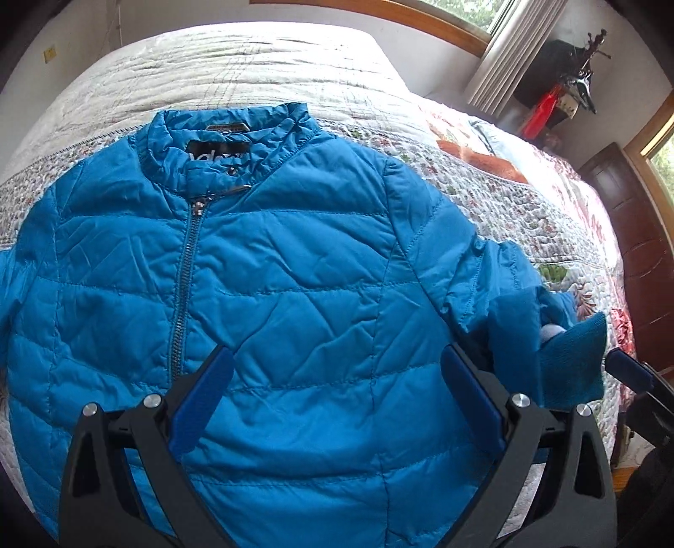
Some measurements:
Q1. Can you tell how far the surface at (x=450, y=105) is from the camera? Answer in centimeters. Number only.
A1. 142.1

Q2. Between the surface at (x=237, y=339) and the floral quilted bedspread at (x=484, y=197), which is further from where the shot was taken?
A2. floral quilted bedspread at (x=484, y=197)

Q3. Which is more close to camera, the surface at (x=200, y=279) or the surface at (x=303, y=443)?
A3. surface at (x=303, y=443)

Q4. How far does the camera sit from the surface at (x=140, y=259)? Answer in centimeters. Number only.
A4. 15.1

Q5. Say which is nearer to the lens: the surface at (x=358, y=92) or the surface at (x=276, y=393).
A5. surface at (x=276, y=393)

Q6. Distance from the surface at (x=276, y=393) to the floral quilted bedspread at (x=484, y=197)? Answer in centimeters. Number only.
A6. 34.9

